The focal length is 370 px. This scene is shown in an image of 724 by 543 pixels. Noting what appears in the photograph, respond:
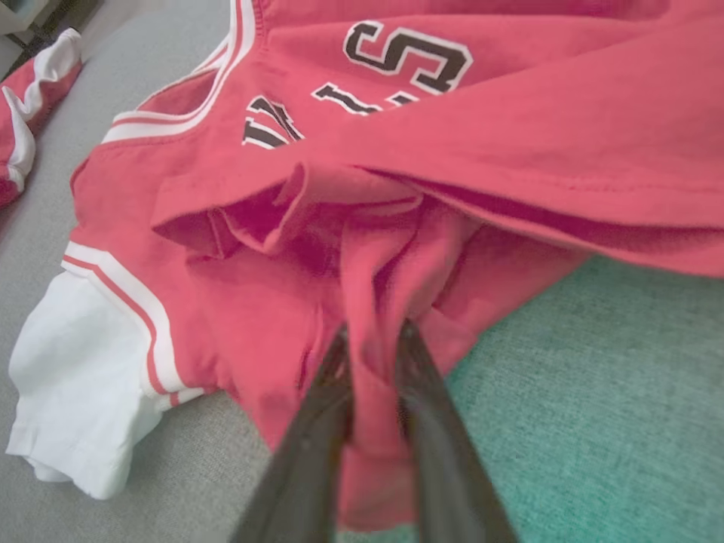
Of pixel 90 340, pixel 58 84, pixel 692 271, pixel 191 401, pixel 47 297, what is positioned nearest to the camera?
pixel 692 271

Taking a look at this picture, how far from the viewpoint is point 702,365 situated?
0.10 meters

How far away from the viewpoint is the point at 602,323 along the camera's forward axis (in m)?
0.11

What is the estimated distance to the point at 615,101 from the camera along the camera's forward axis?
0.11 m

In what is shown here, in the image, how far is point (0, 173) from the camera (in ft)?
0.97

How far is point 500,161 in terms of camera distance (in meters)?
0.10

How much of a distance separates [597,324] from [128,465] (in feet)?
0.58

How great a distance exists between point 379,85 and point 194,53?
7.67 inches

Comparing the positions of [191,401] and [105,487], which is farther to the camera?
[191,401]

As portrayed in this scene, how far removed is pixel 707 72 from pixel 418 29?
10.3 centimetres

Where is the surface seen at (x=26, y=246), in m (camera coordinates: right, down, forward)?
(-0.251, -0.019, 0.278)

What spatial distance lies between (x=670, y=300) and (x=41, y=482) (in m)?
0.29

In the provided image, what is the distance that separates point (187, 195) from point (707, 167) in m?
0.15

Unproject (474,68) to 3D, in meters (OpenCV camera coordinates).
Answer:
(0.044, -0.080, 0.150)

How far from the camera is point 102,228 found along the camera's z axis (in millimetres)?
206

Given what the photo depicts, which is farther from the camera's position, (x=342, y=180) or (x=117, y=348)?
(x=117, y=348)

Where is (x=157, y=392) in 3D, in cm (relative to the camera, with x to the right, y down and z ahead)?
(-8.0, 4.8, 14.4)

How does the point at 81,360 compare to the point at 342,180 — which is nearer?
the point at 342,180

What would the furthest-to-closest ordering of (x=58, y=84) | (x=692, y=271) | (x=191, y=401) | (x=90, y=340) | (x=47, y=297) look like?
(x=58, y=84) → (x=47, y=297) → (x=90, y=340) → (x=191, y=401) → (x=692, y=271)

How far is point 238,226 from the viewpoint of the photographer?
11.6 centimetres

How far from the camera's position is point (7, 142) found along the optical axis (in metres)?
0.32

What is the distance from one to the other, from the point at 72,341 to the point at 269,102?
0.16 metres

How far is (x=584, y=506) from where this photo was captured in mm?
93
